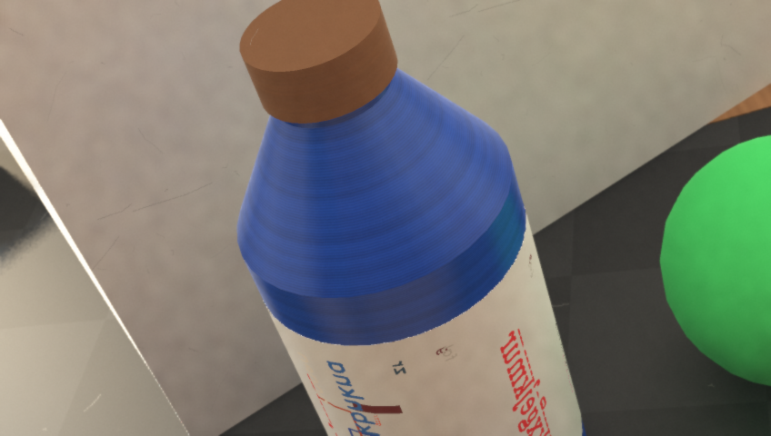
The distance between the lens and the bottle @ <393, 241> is 25.5 centimetres.
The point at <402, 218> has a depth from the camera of 25.5 centimetres.
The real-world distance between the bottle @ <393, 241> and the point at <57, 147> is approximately 10.2 centimetres.
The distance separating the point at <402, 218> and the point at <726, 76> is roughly 20.7 centimetres.
